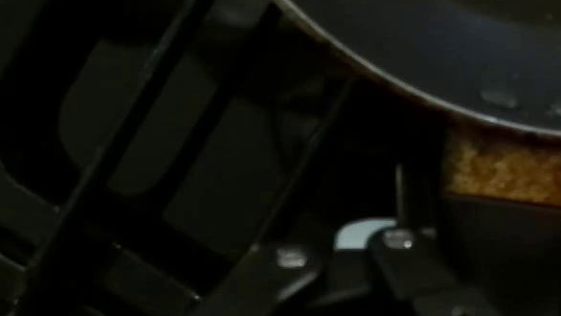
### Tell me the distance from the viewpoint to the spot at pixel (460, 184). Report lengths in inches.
Looks like 6.0 in.

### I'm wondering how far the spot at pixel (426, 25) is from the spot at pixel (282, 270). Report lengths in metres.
That's roughly 0.076 m.

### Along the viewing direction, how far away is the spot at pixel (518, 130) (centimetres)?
It's about 13.8 cm away.

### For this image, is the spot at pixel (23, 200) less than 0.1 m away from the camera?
Nope.

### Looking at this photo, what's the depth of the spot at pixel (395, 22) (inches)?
Its depth is about 6.3 in.

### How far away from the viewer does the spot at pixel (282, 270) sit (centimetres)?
It's roughly 11.6 cm from the lens.

